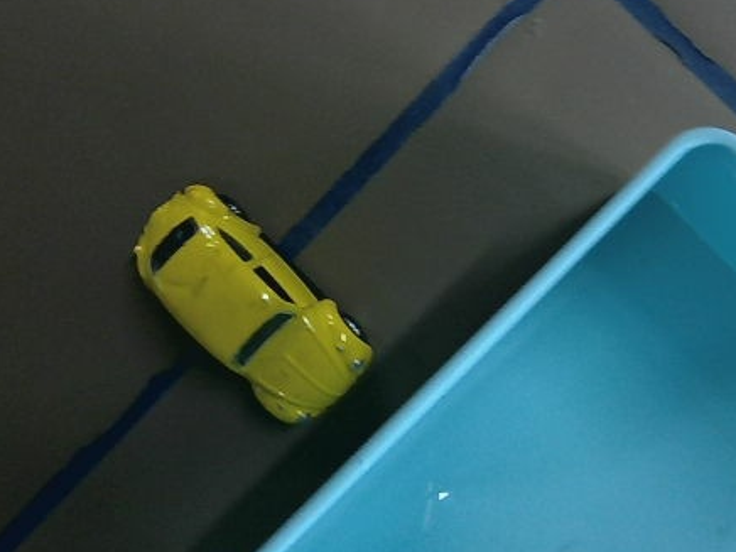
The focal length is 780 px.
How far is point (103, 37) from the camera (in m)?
0.34
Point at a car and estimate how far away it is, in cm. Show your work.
Position in the image: (218, 274)
Endpoints: (155, 211), (340, 396)
Apparent size = √((340 − 155)² + (396 − 211)²) = 262 px
Actual size ≈ 10.4 cm
Distance from the camera = focal length × actual size ÷ apparent size = 780 × 10.4 ÷ 262 = 31.0 cm
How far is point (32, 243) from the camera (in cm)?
33.9
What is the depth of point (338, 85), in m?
0.33
